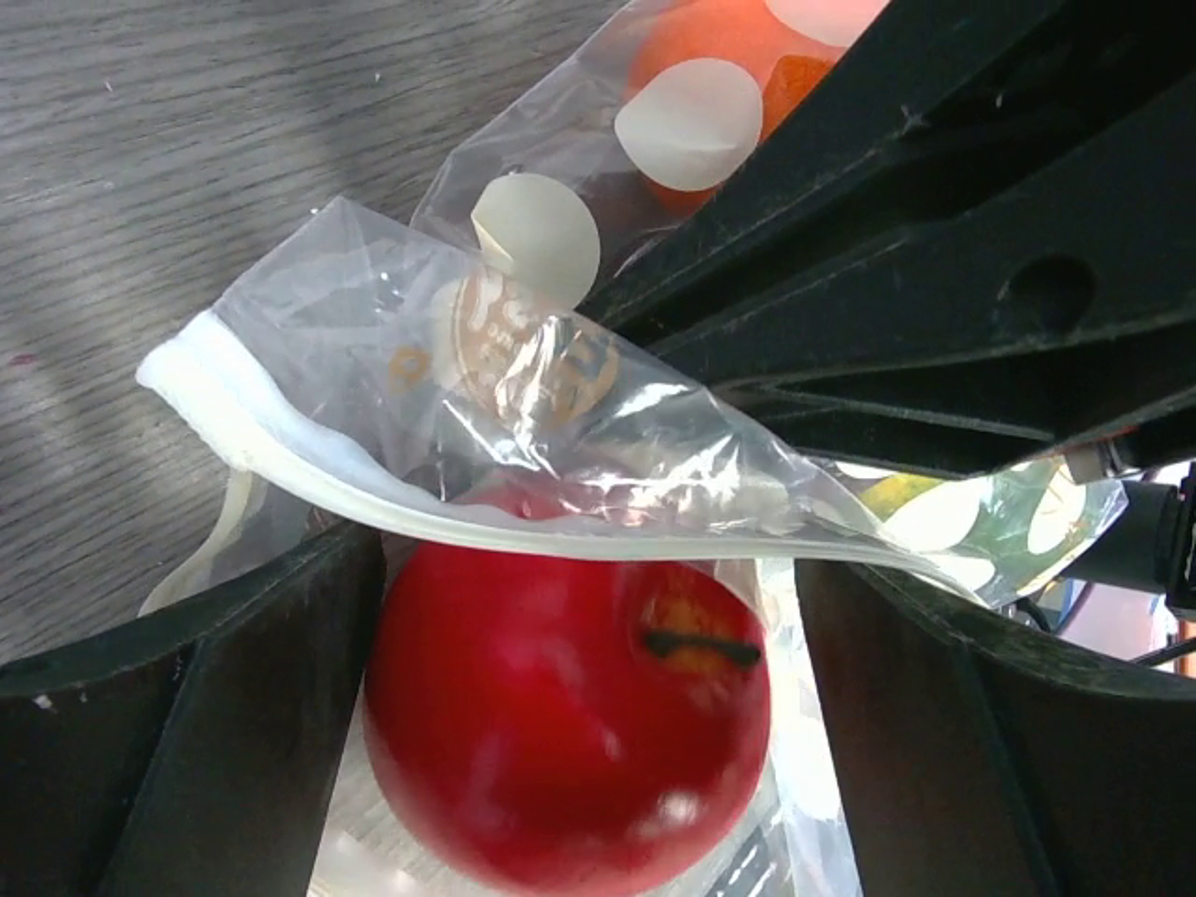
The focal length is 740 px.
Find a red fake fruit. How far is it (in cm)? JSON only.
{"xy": [567, 711], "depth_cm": 11.3}
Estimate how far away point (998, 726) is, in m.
0.074
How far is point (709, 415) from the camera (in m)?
0.105
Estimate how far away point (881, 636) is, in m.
0.104
